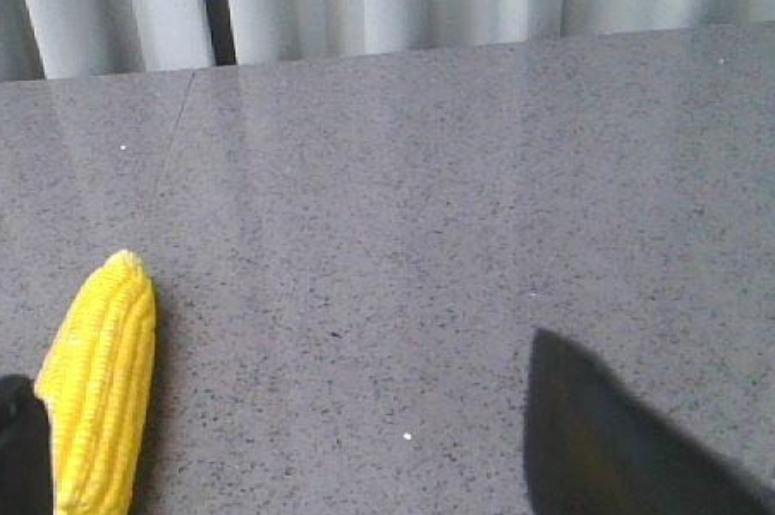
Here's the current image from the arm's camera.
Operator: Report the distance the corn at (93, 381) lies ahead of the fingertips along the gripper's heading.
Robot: 8.3 in
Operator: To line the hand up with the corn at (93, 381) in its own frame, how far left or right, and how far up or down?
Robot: Left: 3.2 in and down: 5.1 in
